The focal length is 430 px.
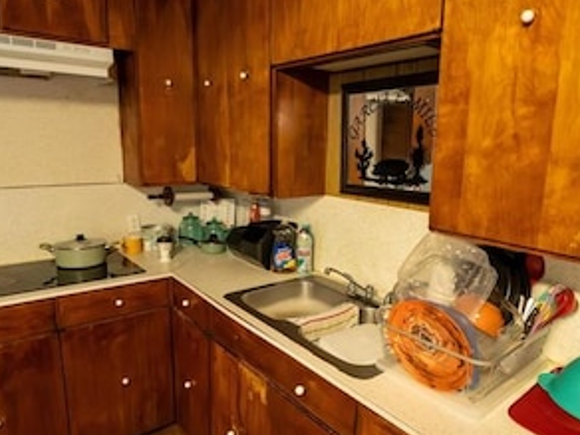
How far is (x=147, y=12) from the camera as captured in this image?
209 cm

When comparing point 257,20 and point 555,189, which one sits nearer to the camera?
point 555,189

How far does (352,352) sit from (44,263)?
175 centimetres

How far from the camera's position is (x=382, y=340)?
4.38ft

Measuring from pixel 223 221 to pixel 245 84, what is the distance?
2.92 feet

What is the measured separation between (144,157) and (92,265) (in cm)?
59

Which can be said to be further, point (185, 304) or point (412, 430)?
point (185, 304)

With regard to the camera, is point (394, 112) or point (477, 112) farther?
point (394, 112)

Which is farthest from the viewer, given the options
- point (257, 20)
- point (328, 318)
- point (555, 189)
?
point (257, 20)

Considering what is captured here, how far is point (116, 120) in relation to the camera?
2.44 m

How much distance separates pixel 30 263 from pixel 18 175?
1.46 ft

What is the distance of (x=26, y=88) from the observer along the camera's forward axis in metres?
2.21

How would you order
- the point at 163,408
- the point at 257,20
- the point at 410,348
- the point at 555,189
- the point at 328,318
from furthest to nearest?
the point at 163,408 → the point at 257,20 → the point at 328,318 → the point at 410,348 → the point at 555,189

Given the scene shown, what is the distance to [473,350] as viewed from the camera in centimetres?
100

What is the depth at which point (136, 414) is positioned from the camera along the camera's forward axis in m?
2.10

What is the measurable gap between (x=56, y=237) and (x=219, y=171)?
3.18 feet

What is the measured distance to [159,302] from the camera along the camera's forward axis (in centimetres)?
208

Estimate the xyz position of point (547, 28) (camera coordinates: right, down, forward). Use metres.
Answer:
(0.55, -0.40, 0.88)

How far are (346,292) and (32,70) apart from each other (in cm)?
169

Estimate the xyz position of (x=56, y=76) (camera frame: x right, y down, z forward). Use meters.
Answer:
(-1.17, -0.71, 2.24)

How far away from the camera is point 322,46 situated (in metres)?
1.44

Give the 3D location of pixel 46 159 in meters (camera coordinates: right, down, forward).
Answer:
(-1.24, -0.29, 2.28)

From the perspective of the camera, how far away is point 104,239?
8.07 ft
